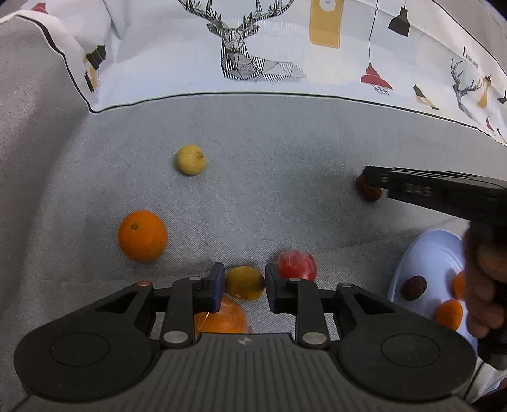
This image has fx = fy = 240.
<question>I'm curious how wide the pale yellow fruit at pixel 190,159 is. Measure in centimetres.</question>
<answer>2.8 cm.</answer>
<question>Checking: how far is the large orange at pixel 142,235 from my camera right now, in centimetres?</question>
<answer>15.6 cm.</answer>
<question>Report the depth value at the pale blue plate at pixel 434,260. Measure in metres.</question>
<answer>0.204 m.</answer>
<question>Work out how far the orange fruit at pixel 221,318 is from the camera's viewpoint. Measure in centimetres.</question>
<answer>12.7 cm.</answer>
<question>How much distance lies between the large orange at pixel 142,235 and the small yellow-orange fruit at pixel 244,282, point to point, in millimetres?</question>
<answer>79 mm.</answer>
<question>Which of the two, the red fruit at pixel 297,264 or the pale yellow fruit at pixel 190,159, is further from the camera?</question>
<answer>The pale yellow fruit.</answer>
